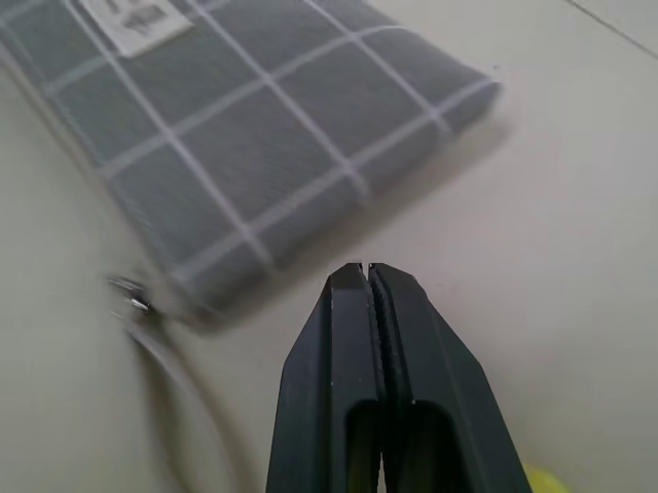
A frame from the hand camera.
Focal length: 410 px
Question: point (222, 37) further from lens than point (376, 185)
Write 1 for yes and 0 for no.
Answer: 1

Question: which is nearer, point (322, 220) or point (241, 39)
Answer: When point (322, 220) and point (241, 39) are compared by distance to the camera, the closer is point (322, 220).

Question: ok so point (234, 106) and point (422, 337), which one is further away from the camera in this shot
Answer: Seen from the camera, of point (234, 106) and point (422, 337) the further one is point (234, 106).

